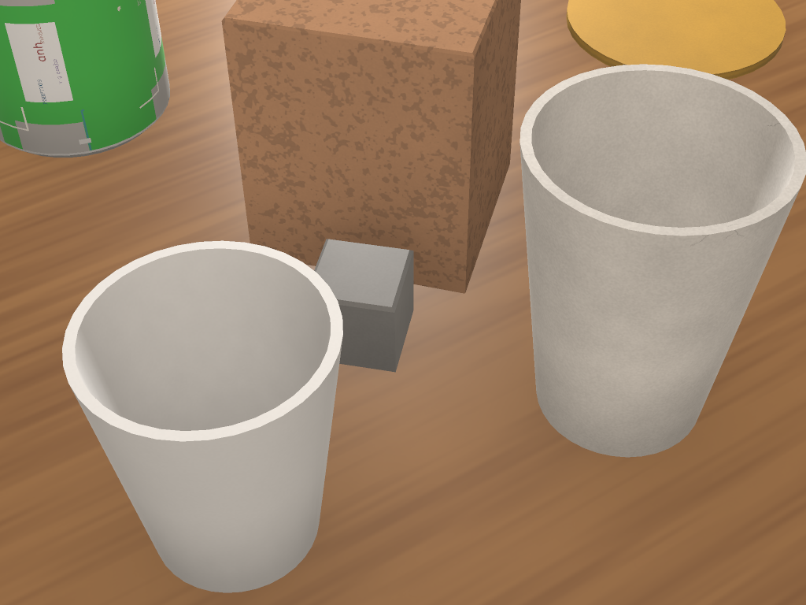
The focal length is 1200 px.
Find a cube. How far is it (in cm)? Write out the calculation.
Location: (370, 300)
Endpoints: (353, 365), (369, 245)
Size in pixels = √((369 − 353)² + (365 − 245)²) = 121 px
Physical size ≈ 3.9 cm
Distance from the camera = focal length × physical size / size in pixels = 1200 × 3.9 / 121 = 38.7 cm
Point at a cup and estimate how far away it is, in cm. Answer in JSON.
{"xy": [641, 285], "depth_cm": 30.0}
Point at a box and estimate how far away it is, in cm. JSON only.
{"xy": [374, 124], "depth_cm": 37.1}
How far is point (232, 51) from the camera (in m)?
0.367
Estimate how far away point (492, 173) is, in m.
0.421
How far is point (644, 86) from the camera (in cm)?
33.8
